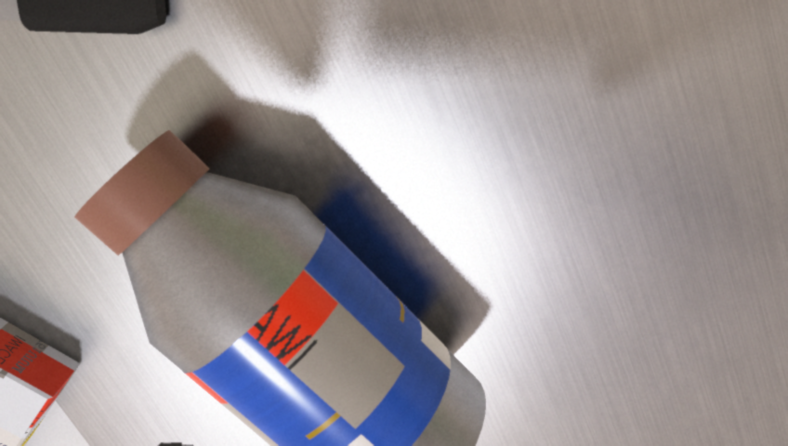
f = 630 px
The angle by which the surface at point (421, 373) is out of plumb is 31°.
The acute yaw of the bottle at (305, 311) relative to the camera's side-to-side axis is 48°.
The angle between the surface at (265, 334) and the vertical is 72°.
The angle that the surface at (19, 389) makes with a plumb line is 89°.
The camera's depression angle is 69°.
